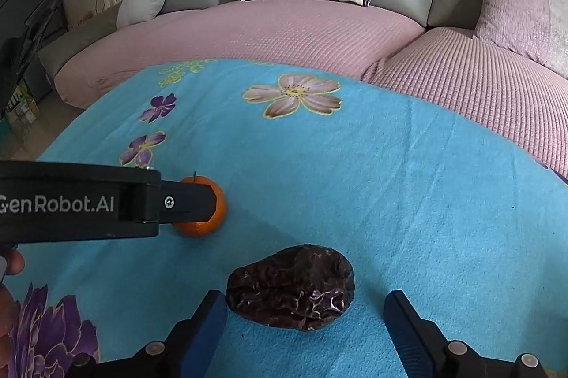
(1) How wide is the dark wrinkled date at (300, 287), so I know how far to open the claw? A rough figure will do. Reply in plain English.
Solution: The physical width of the dark wrinkled date at (300, 287) comes out to 3 cm.
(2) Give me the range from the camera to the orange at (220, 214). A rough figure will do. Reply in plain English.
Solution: From the lens, the orange at (220, 214) is about 14 cm away.
